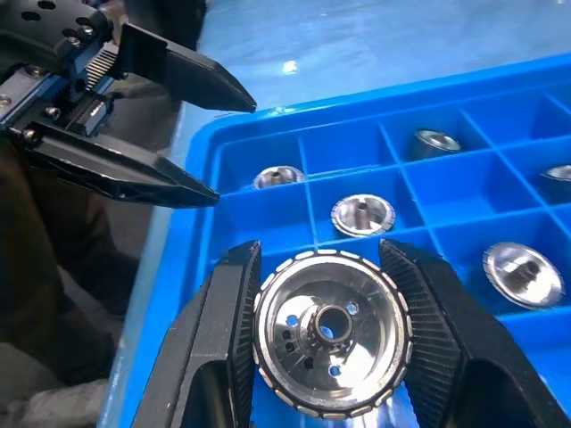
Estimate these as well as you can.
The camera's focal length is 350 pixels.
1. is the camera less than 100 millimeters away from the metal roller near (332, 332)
Yep.
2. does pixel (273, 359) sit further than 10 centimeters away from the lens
Nope.
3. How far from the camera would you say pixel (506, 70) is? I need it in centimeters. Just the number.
21.1
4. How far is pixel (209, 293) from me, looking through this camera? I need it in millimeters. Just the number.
73
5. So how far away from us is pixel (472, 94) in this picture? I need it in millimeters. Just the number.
217
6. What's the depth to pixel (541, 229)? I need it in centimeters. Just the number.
17.0
